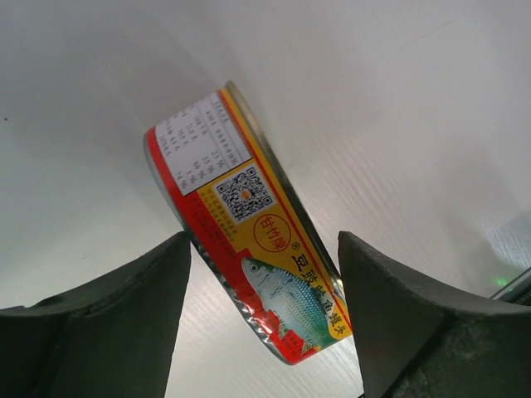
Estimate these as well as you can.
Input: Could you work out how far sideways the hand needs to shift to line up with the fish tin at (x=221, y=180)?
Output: 1.5 centimetres left.
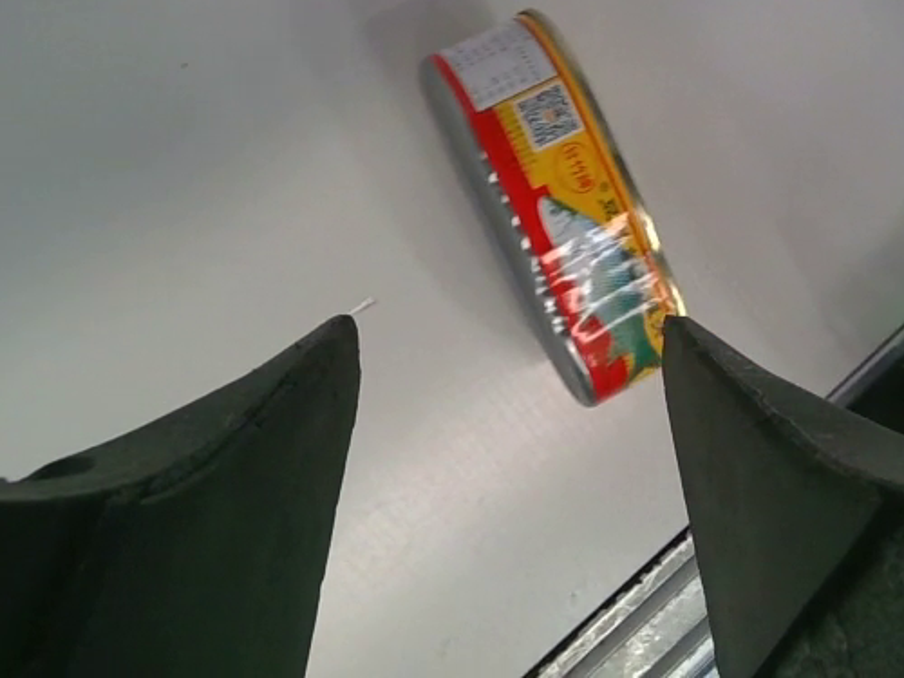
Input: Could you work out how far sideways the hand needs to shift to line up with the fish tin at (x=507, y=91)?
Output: 0.1 centimetres left.
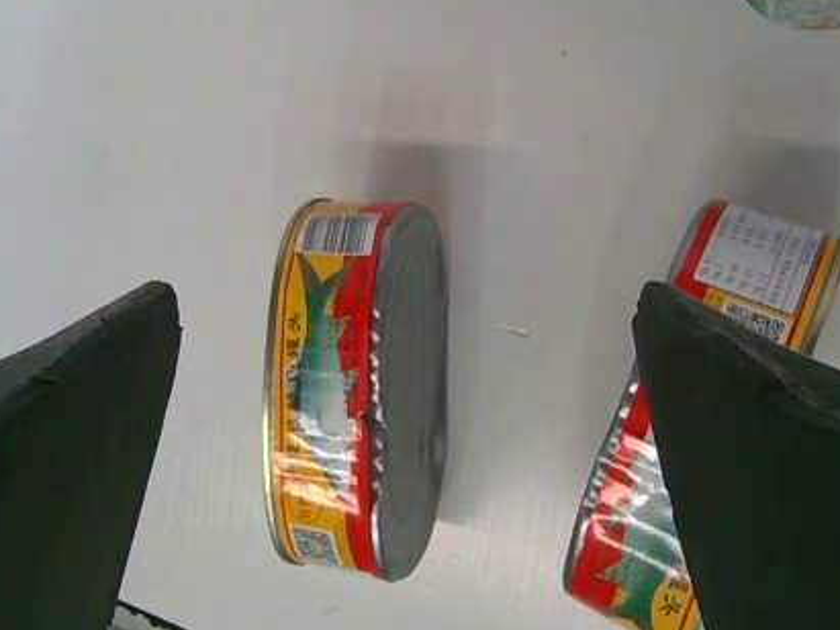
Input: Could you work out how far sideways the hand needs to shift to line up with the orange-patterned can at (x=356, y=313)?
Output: 1.8 centimetres left.
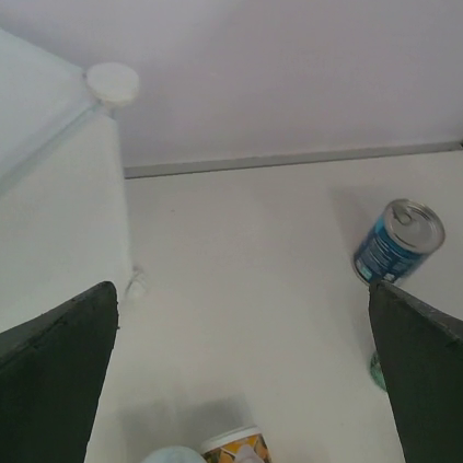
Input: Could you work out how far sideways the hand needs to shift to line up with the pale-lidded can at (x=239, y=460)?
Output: 0.7 centimetres left.
